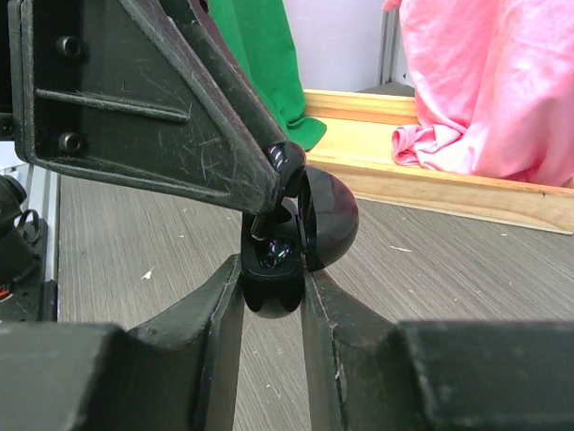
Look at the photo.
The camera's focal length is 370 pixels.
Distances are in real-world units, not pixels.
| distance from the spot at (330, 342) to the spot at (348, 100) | 63.8 cm |
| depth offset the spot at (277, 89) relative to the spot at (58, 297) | 24.5 cm |
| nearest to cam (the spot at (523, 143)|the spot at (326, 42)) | the spot at (523, 143) |
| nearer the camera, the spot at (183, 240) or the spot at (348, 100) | the spot at (183, 240) |
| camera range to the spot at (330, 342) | 6.7 cm |
